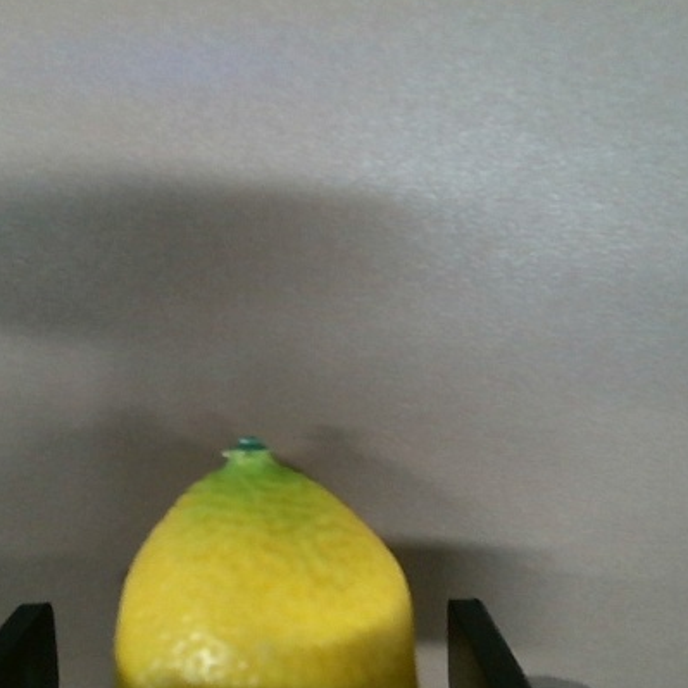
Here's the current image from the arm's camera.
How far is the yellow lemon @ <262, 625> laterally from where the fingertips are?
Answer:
Right: 0.005 m.
